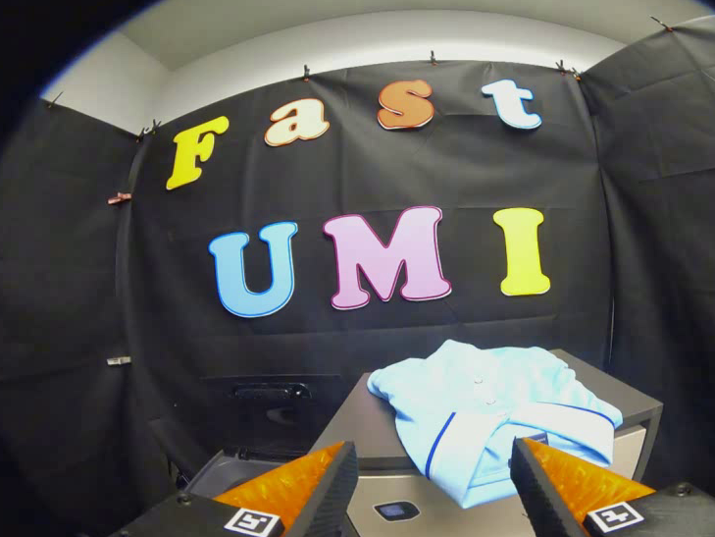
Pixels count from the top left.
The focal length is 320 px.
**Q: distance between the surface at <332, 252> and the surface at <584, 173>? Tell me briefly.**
About 91.3 cm.

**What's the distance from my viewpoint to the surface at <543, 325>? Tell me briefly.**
84.4 cm from the camera.

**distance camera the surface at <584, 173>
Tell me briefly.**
I'd say 88.0 cm.

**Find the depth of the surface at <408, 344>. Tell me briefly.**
The surface at <408, 344> sits about 90.4 cm away.

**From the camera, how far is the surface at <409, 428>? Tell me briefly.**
It's about 28.4 cm away.

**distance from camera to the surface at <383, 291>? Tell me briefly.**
93.5 cm from the camera.

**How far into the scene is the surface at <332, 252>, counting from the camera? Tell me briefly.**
Close to 97.1 cm.

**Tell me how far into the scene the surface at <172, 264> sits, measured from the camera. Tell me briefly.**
Around 106.5 cm.

